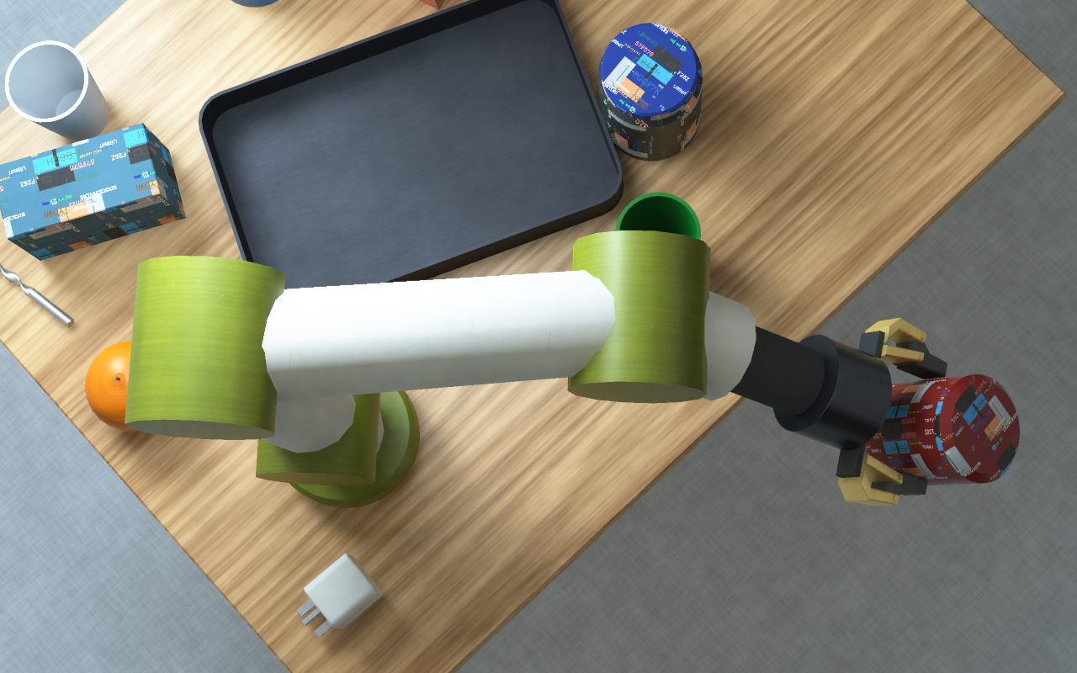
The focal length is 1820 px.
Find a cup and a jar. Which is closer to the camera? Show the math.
Cup: at (55, 90), depth ≈ 154.5 cm
Jar: at (949, 430), depth ≈ 125.1 cm
Comparison: 125.1 < 154.5
Answer: jar
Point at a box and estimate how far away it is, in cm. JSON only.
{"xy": [89, 193], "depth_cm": 146.2}
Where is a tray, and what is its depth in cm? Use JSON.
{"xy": [414, 148], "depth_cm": 152.9}
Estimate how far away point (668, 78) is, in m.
1.401
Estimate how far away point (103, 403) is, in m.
1.448
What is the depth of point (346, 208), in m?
1.523
